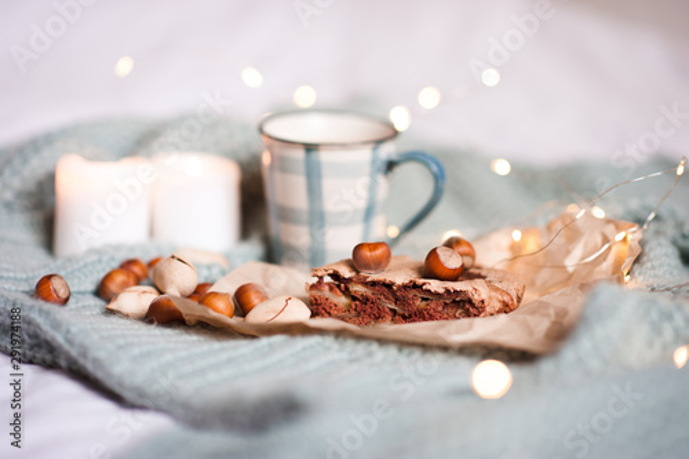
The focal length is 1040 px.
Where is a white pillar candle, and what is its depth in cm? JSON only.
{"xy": [101, 203], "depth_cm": 66.0}
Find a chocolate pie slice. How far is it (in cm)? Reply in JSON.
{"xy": [409, 292], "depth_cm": 55.9}
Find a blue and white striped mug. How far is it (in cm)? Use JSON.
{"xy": [332, 184], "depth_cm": 64.1}
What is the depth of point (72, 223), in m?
0.663
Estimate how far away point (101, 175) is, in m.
0.656
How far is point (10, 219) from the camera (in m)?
0.709
